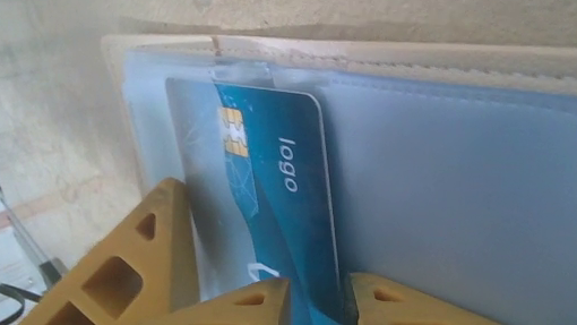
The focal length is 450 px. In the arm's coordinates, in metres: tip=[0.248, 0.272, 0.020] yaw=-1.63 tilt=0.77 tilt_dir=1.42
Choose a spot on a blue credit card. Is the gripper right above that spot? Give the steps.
Blue credit card: pixel (281, 194)
Spot straight below the gripper: (325, 292)
Error right in the picture ≈ -0.011 m
Error up in the picture ≈ 0.019 m
Picture right, in the arm's axes = (cos(yaw), sin(yaw)) = (cos(-1.63), sin(-1.63)) = (-0.059, -0.998)
Picture up, in the arm's axes = (-sin(yaw), cos(yaw)) = (0.998, -0.059)
Move = error right × picture right + error up × picture up = -0.011 × (-0.059, -0.998) + 0.019 × (0.998, -0.059) = (0.020, 0.010) m
Goal = tip + move = (0.248, 0.272) + (0.020, 0.010) = (0.268, 0.282) m
Length of the move = √(0.020² + 0.010²) = 0.022 m
Lined up (within 0.02 m)? 0.022 ≥ 0.02, so no
